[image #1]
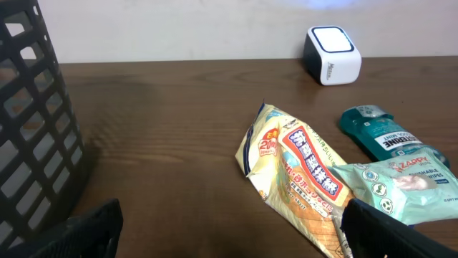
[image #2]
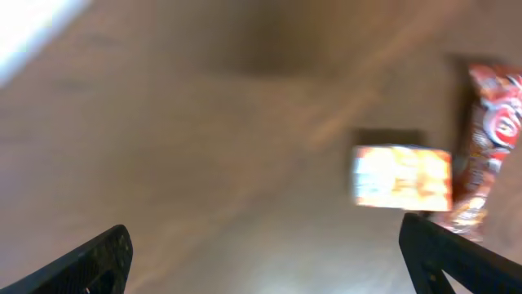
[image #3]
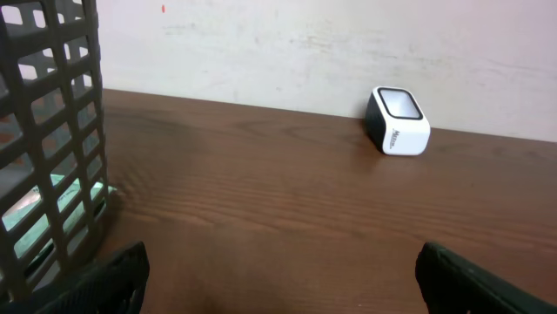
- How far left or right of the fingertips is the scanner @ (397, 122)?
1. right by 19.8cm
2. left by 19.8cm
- 1
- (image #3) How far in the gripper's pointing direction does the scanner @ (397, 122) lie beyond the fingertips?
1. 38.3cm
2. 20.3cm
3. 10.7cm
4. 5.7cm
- 1
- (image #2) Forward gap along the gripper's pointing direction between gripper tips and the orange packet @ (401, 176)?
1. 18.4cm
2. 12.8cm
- 2
